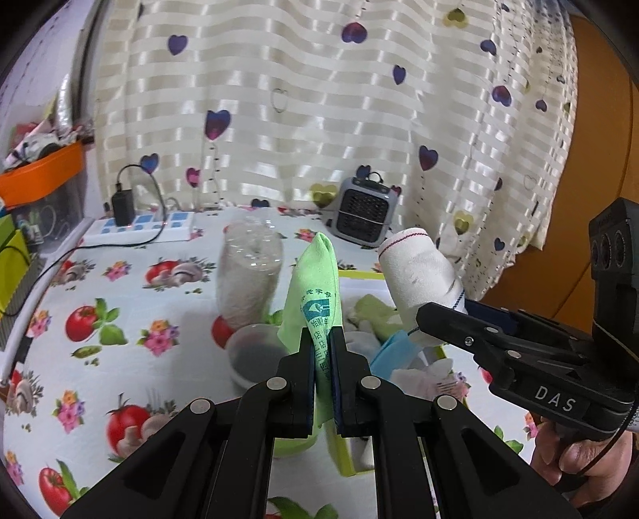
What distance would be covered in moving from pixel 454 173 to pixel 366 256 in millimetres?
309

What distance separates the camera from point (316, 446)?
0.199 meters

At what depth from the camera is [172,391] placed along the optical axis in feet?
0.678

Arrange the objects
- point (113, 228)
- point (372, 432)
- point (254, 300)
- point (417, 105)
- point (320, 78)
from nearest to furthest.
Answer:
point (372, 432) < point (254, 300) < point (113, 228) < point (320, 78) < point (417, 105)

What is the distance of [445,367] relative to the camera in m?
0.235

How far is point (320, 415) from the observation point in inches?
4.03

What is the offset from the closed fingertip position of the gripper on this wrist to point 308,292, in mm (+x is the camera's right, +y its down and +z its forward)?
(-5, -24, -8)

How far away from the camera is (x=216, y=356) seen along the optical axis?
257mm

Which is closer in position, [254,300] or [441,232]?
[254,300]

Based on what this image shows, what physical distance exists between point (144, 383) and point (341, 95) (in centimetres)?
61.7

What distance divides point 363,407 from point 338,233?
46.9 centimetres

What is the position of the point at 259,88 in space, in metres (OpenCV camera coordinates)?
(-0.114, -0.350, 0.367)

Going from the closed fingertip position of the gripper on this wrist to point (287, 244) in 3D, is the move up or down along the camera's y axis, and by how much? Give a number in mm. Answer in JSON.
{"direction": "up", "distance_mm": 87}

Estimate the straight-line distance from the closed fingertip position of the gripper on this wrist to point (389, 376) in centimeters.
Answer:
11.6

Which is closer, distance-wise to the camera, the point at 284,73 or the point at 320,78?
the point at 284,73

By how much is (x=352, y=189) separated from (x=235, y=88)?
31.4 centimetres

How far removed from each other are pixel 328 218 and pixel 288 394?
0.547m

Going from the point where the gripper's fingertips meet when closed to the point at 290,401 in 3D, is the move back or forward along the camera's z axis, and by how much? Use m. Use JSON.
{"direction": "back", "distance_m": 0.056}

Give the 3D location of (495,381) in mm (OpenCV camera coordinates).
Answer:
(73, 46, 75)

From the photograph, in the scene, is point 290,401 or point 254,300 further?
point 254,300

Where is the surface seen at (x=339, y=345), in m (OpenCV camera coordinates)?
(0.009, 0.031, 0.100)

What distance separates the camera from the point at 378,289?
410 millimetres

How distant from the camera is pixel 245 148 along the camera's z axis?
0.455m

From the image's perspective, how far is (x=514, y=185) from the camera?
0.611 metres

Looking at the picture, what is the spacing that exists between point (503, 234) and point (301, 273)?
2.969 ft

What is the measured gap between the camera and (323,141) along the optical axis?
0.502 metres

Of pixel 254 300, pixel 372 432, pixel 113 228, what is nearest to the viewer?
pixel 372 432
